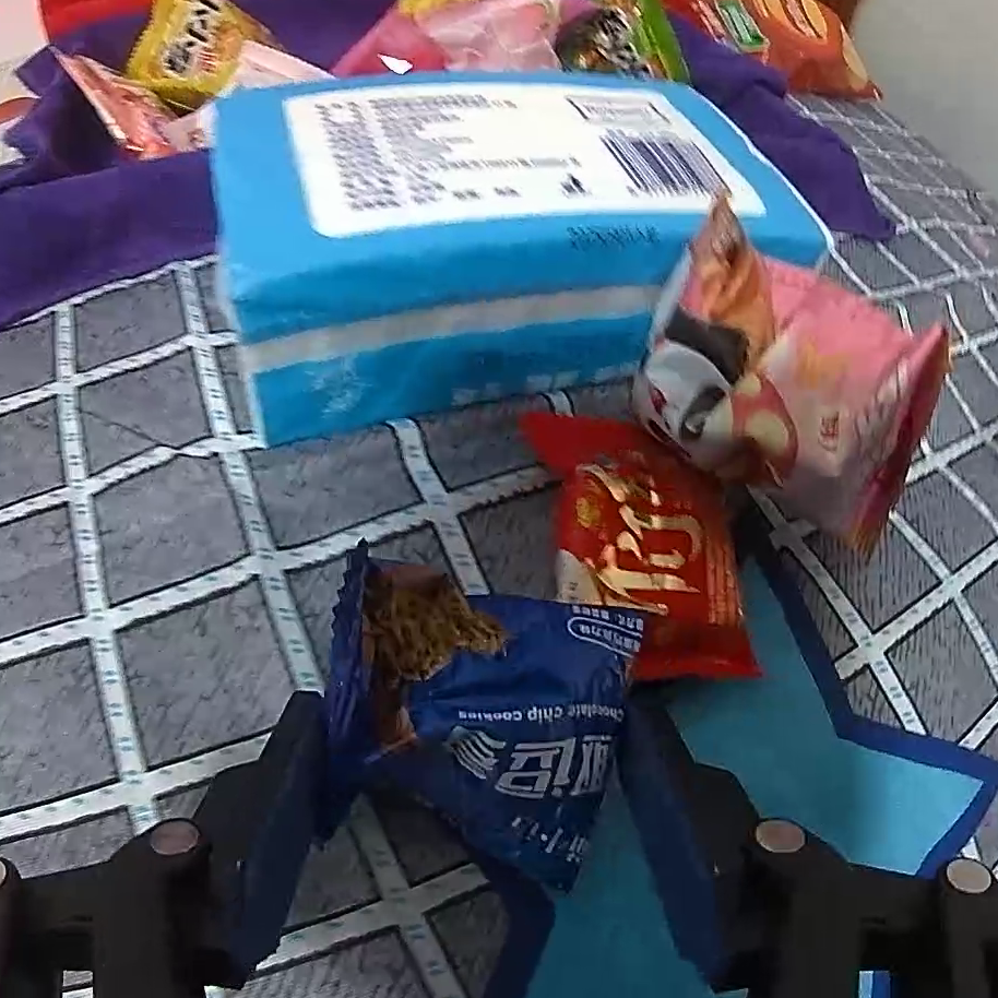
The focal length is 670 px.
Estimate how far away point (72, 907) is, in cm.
6.3
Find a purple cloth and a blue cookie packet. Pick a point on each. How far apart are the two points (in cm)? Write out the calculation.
Purple cloth: pixel (70, 218), depth: about 15.9 cm
Blue cookie packet: pixel (488, 707), depth: about 10.5 cm
Difference in the image plane: about 17.5 cm
Depth difference = 15.9 - 10.5 = 5.4 cm
Distance = sqrt(difference in the image plane^2 + depth difference^2) = sqrt(17.5^2 + 5.4^2) = 18.3 cm
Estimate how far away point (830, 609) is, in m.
0.155
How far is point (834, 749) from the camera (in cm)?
13.6
